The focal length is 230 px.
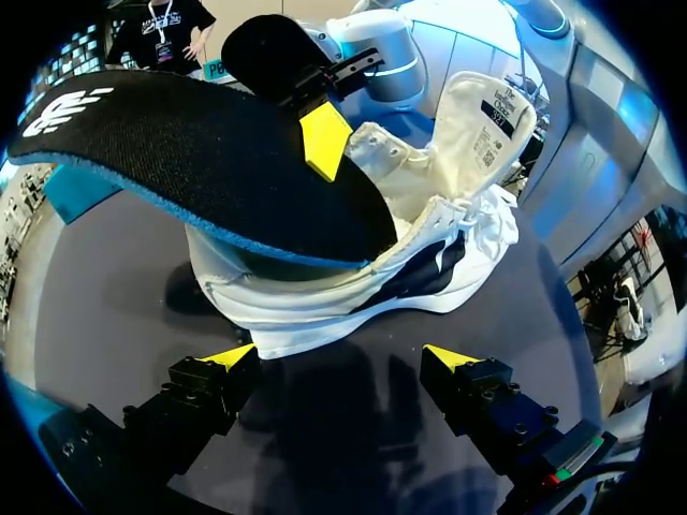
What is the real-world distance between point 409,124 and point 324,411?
48.9cm

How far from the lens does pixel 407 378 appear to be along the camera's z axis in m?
0.16

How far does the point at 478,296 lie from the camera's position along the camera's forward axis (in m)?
0.20

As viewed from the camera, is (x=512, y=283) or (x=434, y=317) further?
(x=512, y=283)

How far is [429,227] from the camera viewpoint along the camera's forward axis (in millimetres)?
98

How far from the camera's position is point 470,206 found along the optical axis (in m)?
0.11

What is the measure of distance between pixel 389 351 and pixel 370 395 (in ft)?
0.12

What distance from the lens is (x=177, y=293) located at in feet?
0.59

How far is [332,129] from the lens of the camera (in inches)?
4.11

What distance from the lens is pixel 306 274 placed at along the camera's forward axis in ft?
0.35

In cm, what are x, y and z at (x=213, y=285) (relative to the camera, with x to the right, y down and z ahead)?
(-6.2, 1.1, 9.6)

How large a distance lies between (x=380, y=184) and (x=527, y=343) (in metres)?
0.22

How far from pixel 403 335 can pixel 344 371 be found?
5.6 centimetres

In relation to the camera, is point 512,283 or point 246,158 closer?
point 246,158

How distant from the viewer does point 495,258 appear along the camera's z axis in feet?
0.54

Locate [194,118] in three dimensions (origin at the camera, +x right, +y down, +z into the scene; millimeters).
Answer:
(-47, -46, 50)

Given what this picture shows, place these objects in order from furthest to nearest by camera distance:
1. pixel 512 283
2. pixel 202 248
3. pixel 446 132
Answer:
pixel 512 283 → pixel 446 132 → pixel 202 248

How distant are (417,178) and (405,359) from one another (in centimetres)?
13.8

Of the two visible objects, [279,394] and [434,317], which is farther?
[434,317]

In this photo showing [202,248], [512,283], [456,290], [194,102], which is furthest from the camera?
[512,283]

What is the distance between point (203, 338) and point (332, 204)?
158 millimetres

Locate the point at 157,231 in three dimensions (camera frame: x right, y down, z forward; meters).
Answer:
(-0.235, -0.040, 0.217)

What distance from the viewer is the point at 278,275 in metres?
0.10
